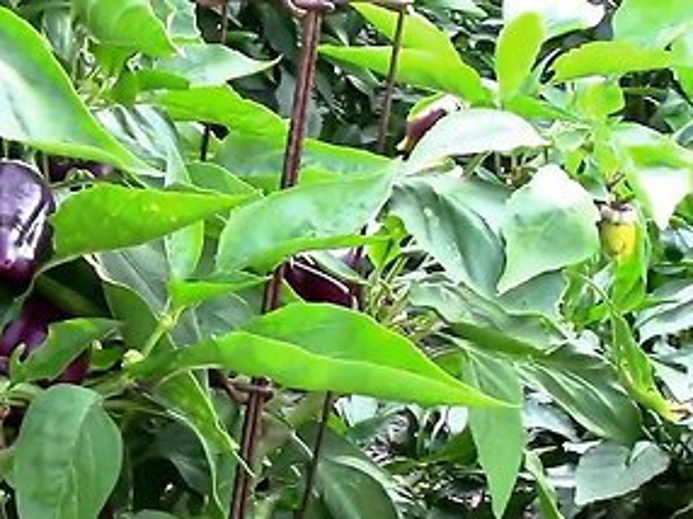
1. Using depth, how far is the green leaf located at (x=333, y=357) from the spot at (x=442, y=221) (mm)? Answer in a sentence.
From the green leaf located at (x=333, y=357) to the spot at (x=442, y=221) it is 187 millimeters.
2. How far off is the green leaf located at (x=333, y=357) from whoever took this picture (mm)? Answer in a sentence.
In this image, the depth of the green leaf located at (x=333, y=357) is roughly 1114 millimeters.
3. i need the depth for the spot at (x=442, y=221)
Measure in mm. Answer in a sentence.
The camera's distance to the spot at (x=442, y=221) comes out to 1269 millimeters.
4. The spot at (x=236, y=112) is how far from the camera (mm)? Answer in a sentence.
The camera's distance to the spot at (x=236, y=112) comes out to 1285 millimeters.
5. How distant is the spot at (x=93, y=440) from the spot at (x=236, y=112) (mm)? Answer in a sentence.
The distance from the spot at (x=236, y=112) to the spot at (x=93, y=440) is 238 millimeters.
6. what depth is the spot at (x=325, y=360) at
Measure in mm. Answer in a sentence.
In this image, the depth of the spot at (x=325, y=360) is roughly 1096 millimeters.
